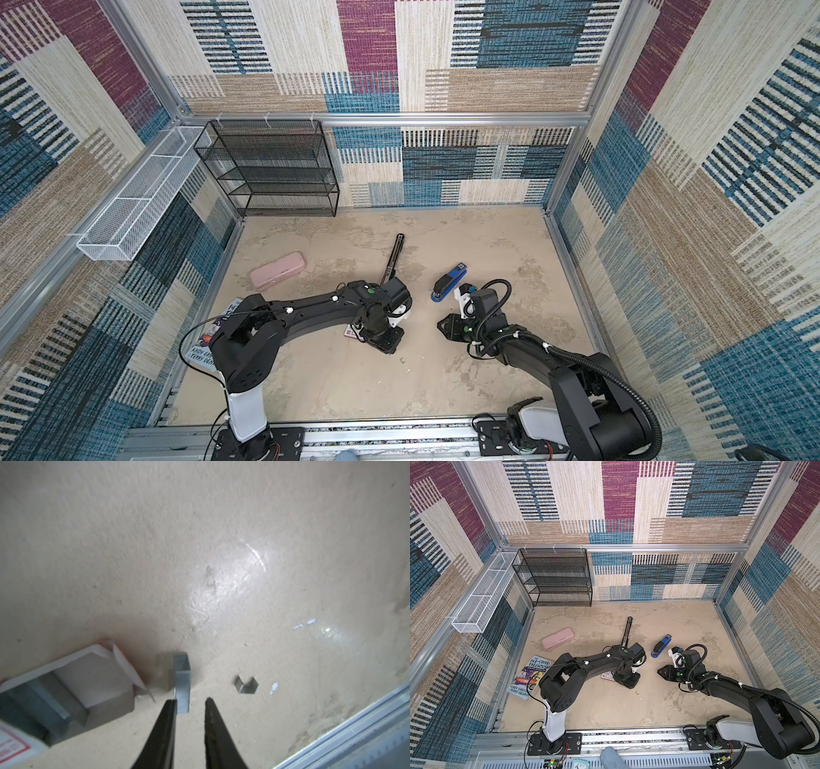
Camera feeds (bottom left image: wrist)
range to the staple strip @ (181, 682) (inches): 3
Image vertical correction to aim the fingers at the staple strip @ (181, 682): up
